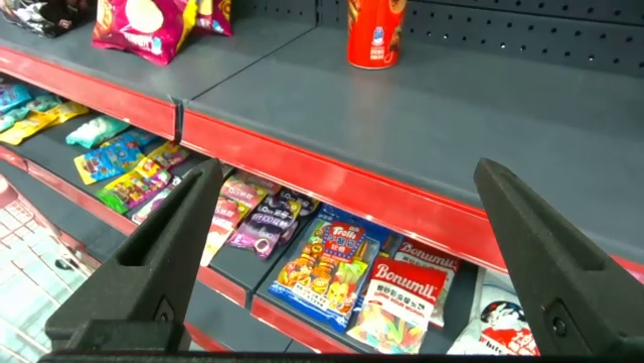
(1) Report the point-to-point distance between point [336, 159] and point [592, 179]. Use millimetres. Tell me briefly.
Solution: roughly 203 millimeters
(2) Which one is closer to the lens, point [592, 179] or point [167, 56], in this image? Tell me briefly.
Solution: Looks like point [592, 179].
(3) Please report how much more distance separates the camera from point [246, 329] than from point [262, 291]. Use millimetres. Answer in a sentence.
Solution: It's 370 millimeters farther away.
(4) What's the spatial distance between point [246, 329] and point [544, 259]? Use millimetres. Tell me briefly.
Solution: Close to 1072 millimeters.
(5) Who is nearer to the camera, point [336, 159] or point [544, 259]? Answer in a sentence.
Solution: The nearer one is point [544, 259].
